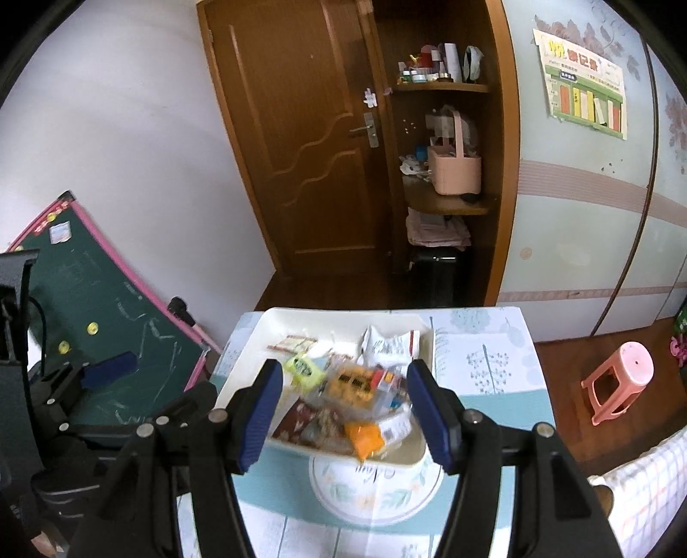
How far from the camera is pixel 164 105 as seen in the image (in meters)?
0.70

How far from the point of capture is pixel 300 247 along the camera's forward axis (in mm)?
1702

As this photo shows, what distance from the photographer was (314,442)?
350 mm

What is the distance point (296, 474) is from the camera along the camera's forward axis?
32.6 cm

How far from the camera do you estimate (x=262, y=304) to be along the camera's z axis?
63.89 inches

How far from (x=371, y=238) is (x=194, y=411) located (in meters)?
1.53

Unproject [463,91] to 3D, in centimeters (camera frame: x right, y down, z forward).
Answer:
(42.8, -73.0, 65.5)

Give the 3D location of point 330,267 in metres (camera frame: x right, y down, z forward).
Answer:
(-0.091, -0.190, 1.762)

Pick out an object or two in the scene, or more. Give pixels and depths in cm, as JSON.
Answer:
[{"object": "orange packet", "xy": [365, 438], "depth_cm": 26.7}, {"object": "round patterned plate", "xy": [377, 484], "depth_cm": 29.8}, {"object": "crumpled white wrapper", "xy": [388, 343], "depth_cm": 41.5}]

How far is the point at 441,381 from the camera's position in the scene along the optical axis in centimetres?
40.5

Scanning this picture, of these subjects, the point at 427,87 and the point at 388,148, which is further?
the point at 388,148

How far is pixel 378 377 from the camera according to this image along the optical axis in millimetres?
376

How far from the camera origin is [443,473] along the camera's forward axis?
0.951 feet

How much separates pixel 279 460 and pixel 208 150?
1359mm

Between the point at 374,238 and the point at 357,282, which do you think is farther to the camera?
the point at 357,282

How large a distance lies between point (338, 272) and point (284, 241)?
0.42 m

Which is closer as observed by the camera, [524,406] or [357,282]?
[524,406]

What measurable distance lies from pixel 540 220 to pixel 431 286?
634 millimetres
